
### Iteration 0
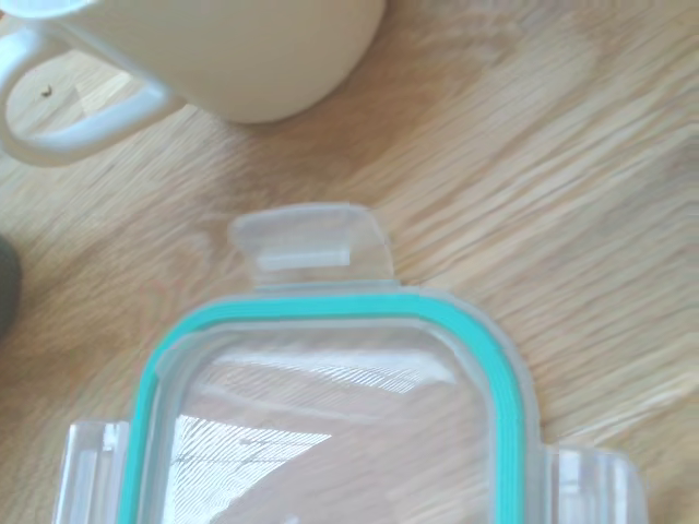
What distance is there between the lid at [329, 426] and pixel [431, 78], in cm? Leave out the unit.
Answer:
11.1
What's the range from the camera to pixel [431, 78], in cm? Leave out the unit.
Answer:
20.5
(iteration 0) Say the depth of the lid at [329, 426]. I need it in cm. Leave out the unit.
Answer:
19.1
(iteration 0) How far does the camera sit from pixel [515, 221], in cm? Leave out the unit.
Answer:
18.1

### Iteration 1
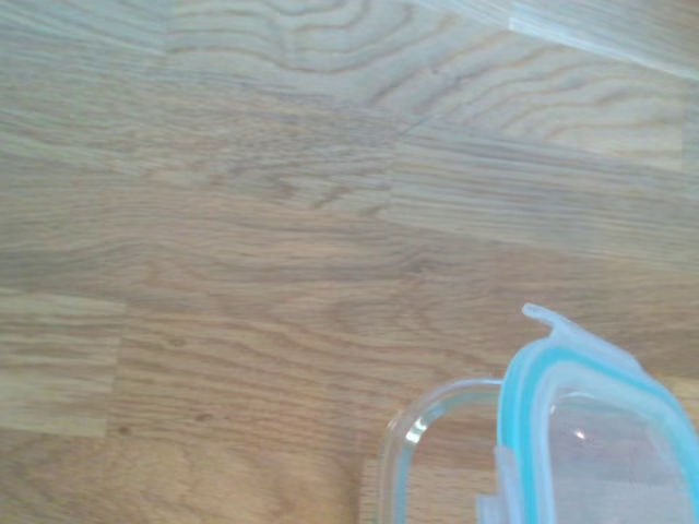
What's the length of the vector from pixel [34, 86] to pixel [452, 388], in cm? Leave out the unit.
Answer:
20.7
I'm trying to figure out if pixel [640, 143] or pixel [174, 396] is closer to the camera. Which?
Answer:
pixel [174, 396]

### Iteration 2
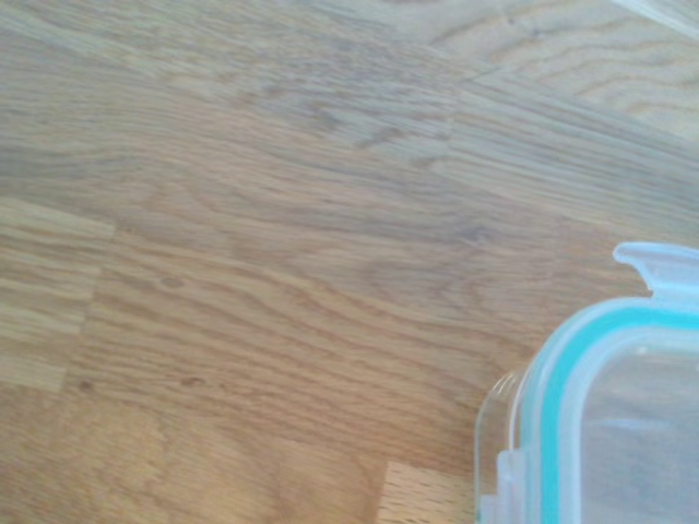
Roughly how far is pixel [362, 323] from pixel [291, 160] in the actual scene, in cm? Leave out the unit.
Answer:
6.0
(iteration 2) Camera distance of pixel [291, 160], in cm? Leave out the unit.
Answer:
22.1
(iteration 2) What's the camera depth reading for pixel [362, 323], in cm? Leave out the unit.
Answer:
21.7
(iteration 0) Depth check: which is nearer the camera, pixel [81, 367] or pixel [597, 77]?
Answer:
pixel [597, 77]
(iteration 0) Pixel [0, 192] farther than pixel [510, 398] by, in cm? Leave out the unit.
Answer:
12.2
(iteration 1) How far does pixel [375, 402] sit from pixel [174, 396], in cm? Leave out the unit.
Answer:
8.2
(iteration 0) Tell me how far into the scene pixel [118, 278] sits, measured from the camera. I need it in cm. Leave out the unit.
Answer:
24.4
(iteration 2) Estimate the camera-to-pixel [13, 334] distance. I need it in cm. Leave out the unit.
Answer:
18.4
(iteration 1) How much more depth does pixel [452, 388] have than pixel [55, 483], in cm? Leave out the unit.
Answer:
4.7
